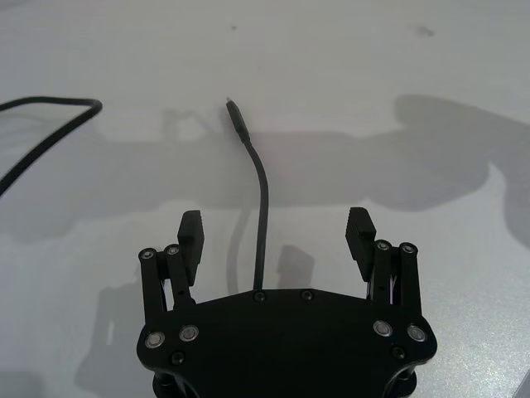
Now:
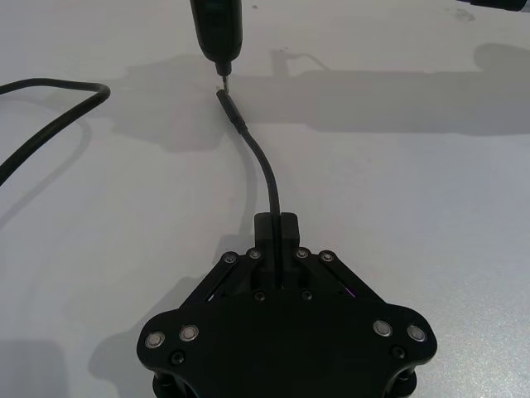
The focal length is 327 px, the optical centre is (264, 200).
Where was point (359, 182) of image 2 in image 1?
[338, 194]
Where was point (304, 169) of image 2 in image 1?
[289, 184]
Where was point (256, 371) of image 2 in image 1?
on the gripper
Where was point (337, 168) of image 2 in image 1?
[318, 182]
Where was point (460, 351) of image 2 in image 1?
hidden
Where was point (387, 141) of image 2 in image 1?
[363, 156]
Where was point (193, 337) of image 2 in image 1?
on the gripper
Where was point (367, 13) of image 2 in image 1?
[342, 39]
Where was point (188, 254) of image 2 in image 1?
hidden
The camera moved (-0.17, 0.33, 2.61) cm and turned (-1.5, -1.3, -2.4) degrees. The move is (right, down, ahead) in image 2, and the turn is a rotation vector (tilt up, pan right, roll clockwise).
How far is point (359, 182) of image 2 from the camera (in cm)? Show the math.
In image 1: (338, 194)
Lens distortion: small
Without the rotation = (338, 194) rotated by (1.5, 1.3, 2.4) degrees = (346, 189)
Parallax in x = 346 - 359 = -13 px
Pixels from centre = 346 - 264 = 82 px
Depth = (focal length * move right - pixels from centre * move ahead) / parallax = (327 * (-0.17) - 82 * 2.61) / (-13) = (-55.59 - 214.02) / (-13) = -269.61 / (-13) = 20.7 cm
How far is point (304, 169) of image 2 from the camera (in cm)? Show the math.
In image 1: (289, 184)
Lens distortion: small
Without the rotation = (289, 184) rotated by (1.5, 1.3, 2.4) degrees = (297, 177)
Parallax in y = 177 - 169 = 8 px, too small to triangulate
Depth ~ 21.9 cm
